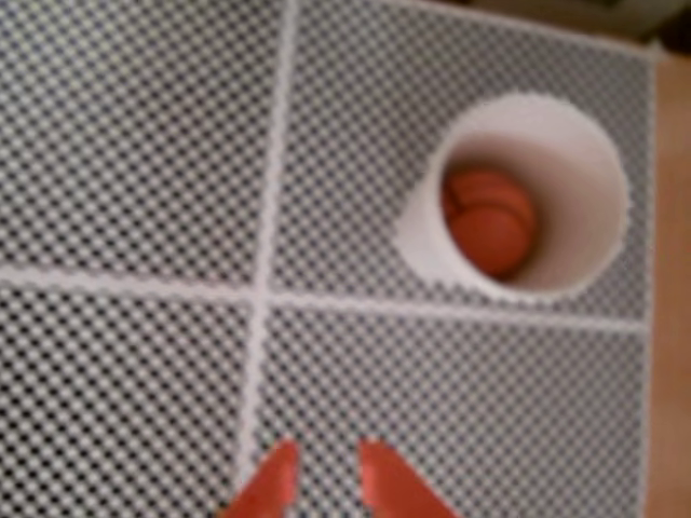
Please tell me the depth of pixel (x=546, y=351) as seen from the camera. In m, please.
approx. 0.270 m
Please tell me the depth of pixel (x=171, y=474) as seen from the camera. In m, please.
approx. 0.223 m
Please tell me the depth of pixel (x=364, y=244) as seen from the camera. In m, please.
approx. 0.247 m
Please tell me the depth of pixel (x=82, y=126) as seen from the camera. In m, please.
approx. 0.214 m
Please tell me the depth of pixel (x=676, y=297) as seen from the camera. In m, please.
approx. 0.293 m
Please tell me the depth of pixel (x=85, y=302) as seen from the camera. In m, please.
approx. 0.216 m
